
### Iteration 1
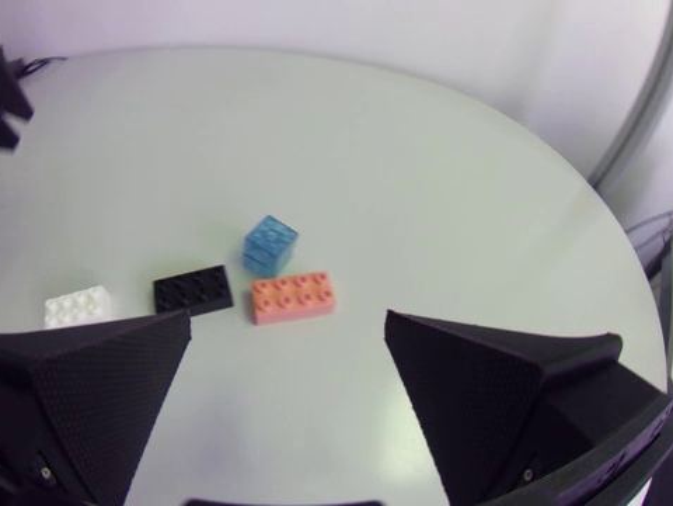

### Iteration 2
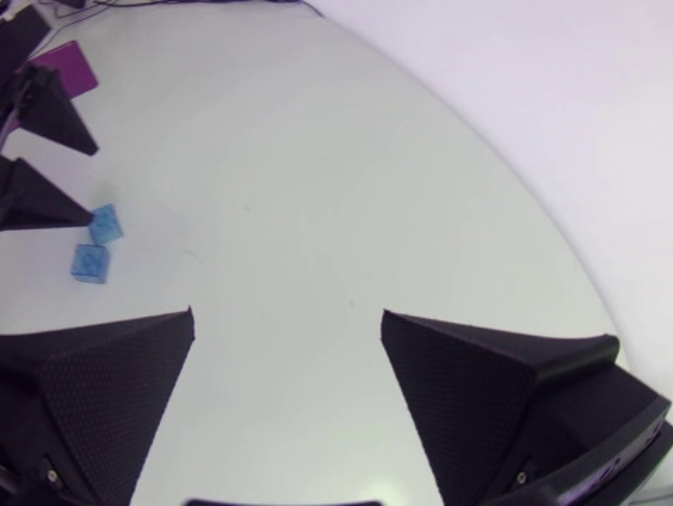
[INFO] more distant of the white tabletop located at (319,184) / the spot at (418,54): the spot at (418,54)
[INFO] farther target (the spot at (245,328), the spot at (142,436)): the spot at (245,328)
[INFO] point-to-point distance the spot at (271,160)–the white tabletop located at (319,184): 65 millimetres
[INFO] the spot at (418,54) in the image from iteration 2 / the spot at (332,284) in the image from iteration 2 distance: 538 millimetres
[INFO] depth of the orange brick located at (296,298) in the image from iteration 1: 243 millimetres
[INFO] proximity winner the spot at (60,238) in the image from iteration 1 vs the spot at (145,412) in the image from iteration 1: the spot at (145,412) in the image from iteration 1
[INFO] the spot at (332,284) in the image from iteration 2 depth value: 320 millimetres
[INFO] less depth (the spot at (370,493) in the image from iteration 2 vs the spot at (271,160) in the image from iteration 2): the spot at (370,493) in the image from iteration 2
